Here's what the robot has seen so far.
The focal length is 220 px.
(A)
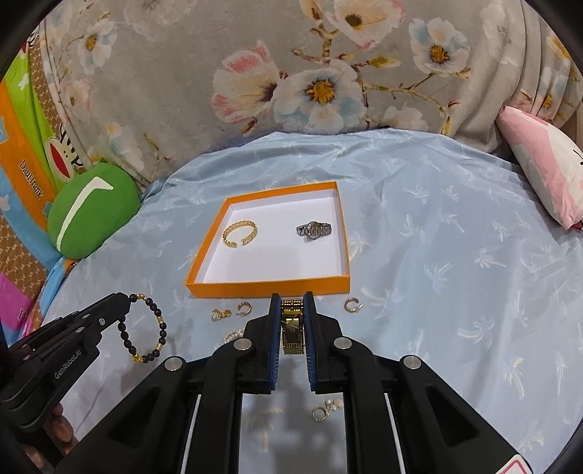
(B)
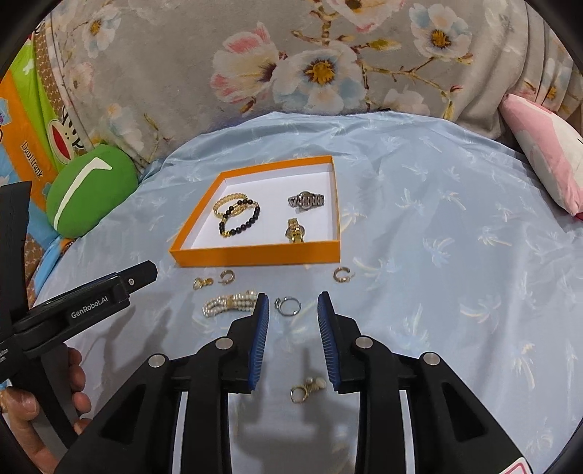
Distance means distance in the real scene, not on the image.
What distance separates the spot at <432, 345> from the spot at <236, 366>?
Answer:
The actual distance between the spot at <432, 345> and the spot at <236, 366> is close to 16.0 cm.
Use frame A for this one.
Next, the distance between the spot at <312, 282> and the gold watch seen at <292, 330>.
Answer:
The 3D distance between the spot at <312, 282> and the gold watch seen at <292, 330> comes to 12.5 cm.
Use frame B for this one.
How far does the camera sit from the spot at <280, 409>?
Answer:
The z-distance from the camera to the spot at <280, 409> is 13.6 cm.
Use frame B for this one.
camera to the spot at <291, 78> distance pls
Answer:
By my estimate, the spot at <291, 78> is 41.5 cm from the camera.
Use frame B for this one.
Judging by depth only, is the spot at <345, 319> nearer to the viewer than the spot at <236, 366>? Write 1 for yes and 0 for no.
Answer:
0
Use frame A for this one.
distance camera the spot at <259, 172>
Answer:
Measured from the camera, the spot at <259, 172> is 47.2 cm away.
